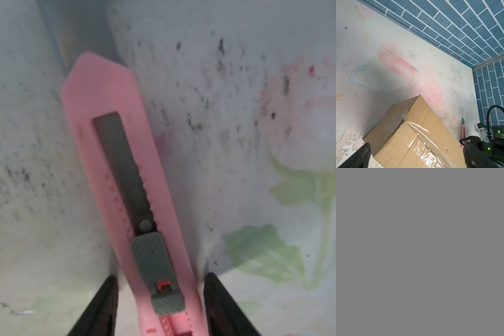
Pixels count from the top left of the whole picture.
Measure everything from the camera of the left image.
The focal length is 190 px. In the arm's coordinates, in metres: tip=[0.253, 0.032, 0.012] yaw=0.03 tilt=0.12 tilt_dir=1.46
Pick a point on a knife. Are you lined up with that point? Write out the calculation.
Knife: pixel (133, 189)
Going straight down, the gripper lands at: (156, 284)
Gap right in the image ≈ -0.009 m
Gap up in the image ≈ 0.048 m
Image right, in the arm's axes = (cos(yaw), sin(yaw)) = (cos(0.03), sin(0.03)) = (1.000, 0.030)
Image up, in the arm's axes = (-sin(yaw), cos(yaw)) = (-0.030, 1.000)
Move = gap right × image right + gap up × image up = -0.009 × (1.000, 0.030) + 0.048 × (-0.030, 1.000) = (-0.010, 0.048) m
Goal = tip + move = (0.253, 0.032) + (-0.010, 0.048) = (0.243, 0.080) m
Length of the move = √((-0.010)² + 0.048²) = 0.049 m
Lined up (within 0.02 m)? 0.049 ≥ 0.02, so no
